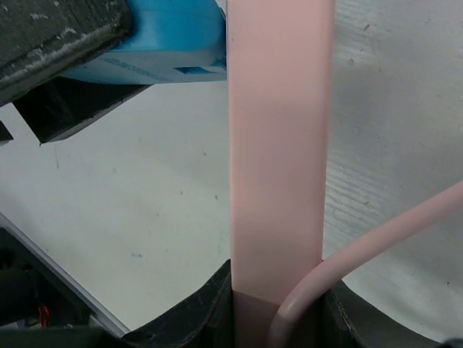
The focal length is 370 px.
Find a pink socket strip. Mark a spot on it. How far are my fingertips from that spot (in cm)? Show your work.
Where the fingertips would meet: pixel (277, 268), depth ≈ 14.9 cm
Pink socket strip: pixel (280, 34), depth ≈ 9.2 cm
Ahead = object depth − fingertip depth = 9.2 − 14.9 = -5.7 cm
Right of the fingertips ≈ 0.1 cm
Down from the fingertips ≈ -6.6 cm
Distance = √(ahead² + right² + down²) = √((-5.7)² + 0.1² + (-6.6)²) = 8.7 cm
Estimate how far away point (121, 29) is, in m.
0.077
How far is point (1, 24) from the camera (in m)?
0.073
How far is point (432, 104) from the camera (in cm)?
18.6
